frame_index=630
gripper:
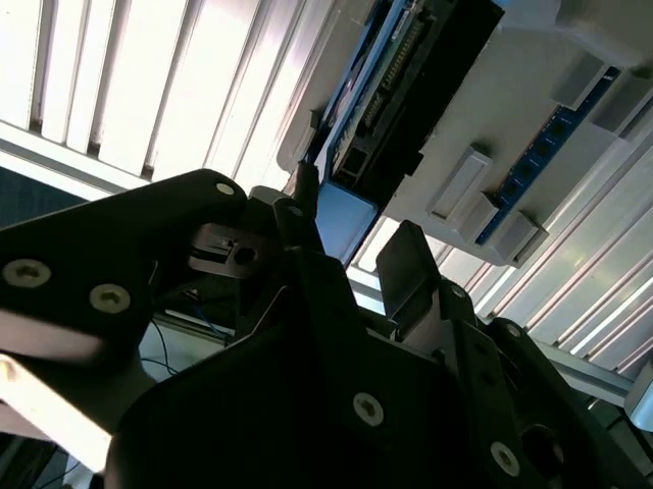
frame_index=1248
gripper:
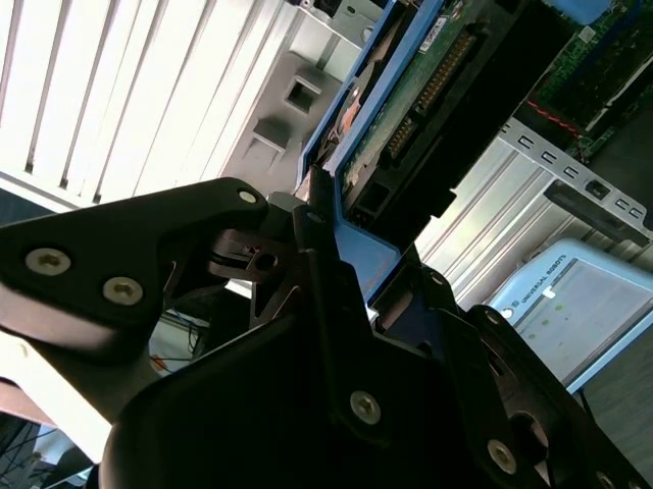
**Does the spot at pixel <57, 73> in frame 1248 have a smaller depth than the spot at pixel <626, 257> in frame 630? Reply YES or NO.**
NO

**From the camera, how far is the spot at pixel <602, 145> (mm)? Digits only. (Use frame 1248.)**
436

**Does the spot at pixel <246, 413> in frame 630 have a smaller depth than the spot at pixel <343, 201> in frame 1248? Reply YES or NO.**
YES

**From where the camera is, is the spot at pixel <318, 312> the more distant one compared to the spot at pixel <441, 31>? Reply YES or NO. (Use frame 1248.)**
NO

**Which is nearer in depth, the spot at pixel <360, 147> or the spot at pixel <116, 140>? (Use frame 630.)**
spot at pixel <360, 147>

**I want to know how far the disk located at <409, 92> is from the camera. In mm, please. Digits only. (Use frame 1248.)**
128

